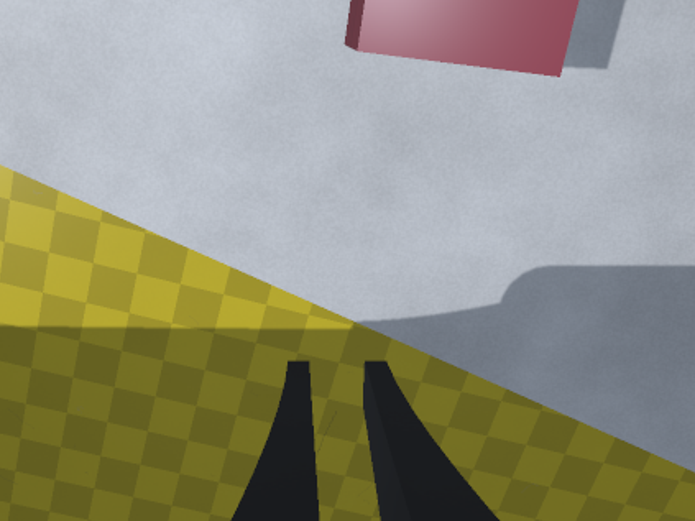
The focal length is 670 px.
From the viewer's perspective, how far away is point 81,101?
15.1 centimetres

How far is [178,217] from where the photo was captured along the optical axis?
162mm

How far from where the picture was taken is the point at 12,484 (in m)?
0.187

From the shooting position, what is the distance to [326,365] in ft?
0.593

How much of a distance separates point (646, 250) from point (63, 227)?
0.146 m

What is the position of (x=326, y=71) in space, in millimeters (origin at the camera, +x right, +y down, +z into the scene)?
(-5, -44, 153)

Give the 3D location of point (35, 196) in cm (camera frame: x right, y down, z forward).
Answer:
(-7.8, -1.6, 15.9)

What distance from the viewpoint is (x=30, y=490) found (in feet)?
0.617

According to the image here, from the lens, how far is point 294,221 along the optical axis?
0.165 meters

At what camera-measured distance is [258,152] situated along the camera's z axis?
15.8 centimetres

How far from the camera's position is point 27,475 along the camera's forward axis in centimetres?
18.6

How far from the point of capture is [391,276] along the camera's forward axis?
0.564ft

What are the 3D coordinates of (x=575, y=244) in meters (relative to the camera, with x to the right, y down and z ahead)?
(0.056, -0.004, 0.173)
